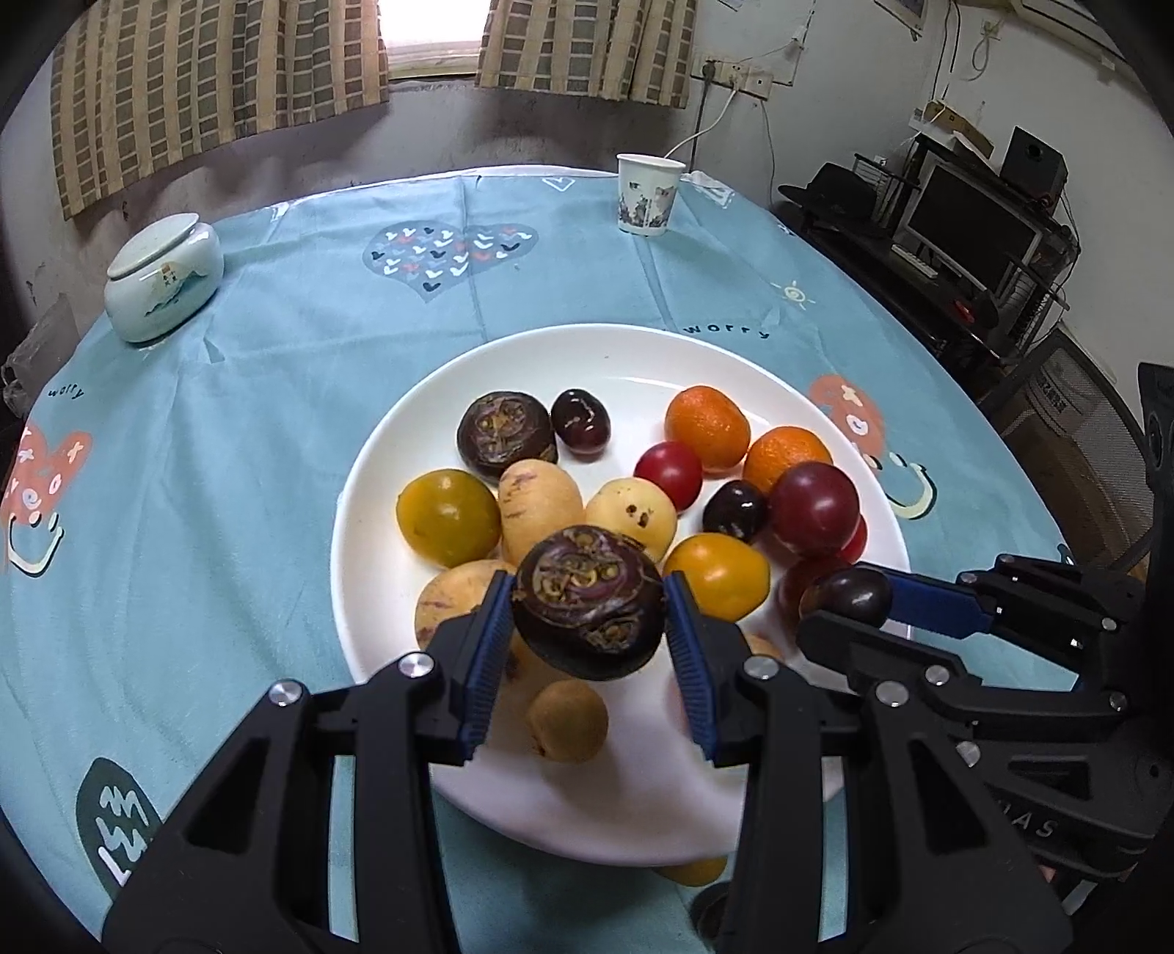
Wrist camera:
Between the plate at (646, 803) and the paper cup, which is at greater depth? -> paper cup
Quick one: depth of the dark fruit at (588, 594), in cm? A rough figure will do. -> 11
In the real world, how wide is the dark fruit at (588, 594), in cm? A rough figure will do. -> 4
